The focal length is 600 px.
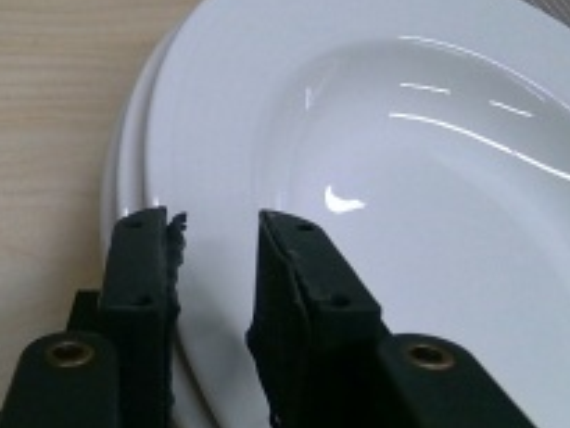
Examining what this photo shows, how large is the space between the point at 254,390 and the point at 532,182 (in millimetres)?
164

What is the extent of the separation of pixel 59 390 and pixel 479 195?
7.24 inches

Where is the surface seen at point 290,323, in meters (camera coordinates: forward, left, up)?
(0.082, 0.000, -0.015)

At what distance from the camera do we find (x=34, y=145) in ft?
0.548

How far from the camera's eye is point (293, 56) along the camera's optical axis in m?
0.175

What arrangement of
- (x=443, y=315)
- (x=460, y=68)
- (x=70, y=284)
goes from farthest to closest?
(x=460, y=68)
(x=443, y=315)
(x=70, y=284)

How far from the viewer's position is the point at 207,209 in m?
0.117

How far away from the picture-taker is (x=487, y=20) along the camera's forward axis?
229 mm

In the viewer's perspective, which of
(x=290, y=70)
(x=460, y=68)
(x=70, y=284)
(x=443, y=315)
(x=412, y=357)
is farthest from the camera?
(x=460, y=68)

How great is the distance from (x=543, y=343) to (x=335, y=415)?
5.73 inches

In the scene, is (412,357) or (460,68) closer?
(412,357)

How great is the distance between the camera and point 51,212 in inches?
6.26

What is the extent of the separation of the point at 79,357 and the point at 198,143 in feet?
0.233

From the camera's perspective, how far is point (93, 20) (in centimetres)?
20.7

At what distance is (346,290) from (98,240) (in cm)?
10.2

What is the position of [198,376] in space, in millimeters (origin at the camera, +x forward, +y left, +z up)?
(91, 13, -25)

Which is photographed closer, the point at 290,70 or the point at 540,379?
the point at 290,70

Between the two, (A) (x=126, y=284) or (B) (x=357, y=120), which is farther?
(B) (x=357, y=120)

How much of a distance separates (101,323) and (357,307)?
0.103 feet

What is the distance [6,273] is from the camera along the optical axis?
0.143m

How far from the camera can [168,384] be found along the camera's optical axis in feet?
0.264

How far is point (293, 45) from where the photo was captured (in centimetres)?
17.6

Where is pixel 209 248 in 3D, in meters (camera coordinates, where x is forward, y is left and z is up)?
(0.110, 0.014, -0.006)
